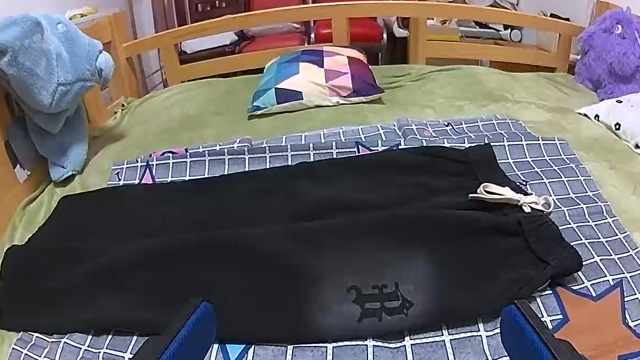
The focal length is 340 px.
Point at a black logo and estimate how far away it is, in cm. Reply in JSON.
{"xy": [379, 301], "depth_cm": 36.2}
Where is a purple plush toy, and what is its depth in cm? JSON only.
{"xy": [618, 54], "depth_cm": 82.9}
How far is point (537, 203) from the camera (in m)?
0.462
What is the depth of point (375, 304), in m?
0.358
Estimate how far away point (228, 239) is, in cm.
41.5
